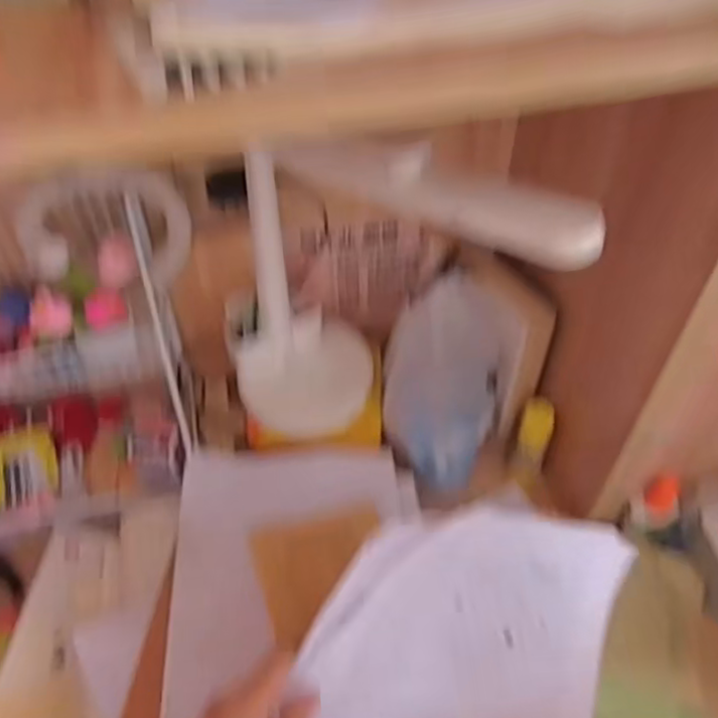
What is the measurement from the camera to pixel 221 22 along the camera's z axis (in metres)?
0.275

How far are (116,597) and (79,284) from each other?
0.276 m

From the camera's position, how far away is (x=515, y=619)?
1.642 ft

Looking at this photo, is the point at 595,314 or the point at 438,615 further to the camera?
the point at 595,314

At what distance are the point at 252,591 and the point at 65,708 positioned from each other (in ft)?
0.536

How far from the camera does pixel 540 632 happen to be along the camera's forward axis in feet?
1.636

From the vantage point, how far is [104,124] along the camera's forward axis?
0.869 feet

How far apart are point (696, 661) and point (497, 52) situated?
0.572m

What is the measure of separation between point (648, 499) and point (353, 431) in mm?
287

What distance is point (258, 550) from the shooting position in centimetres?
61.7

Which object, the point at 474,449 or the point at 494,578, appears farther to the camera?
the point at 474,449

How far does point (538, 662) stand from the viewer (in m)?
0.492

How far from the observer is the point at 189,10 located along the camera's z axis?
10.75 inches

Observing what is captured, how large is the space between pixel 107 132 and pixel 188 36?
5.1 centimetres

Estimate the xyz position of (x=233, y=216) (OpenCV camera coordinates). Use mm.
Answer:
(-118, -136, 653)

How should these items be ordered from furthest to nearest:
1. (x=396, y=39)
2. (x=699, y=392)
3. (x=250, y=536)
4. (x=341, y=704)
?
1. (x=250, y=536)
2. (x=699, y=392)
3. (x=341, y=704)
4. (x=396, y=39)

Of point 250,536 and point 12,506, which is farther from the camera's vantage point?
point 12,506

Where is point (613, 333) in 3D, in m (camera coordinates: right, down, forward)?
(0.204, -0.021, 0.554)

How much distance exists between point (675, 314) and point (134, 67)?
0.377 m

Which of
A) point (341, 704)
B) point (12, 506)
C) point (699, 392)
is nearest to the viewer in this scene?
point (341, 704)

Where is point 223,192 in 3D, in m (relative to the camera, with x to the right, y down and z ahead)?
(-0.124, -0.153, 0.635)

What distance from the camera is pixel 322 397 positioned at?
73.2cm

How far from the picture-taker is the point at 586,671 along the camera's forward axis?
0.490 m
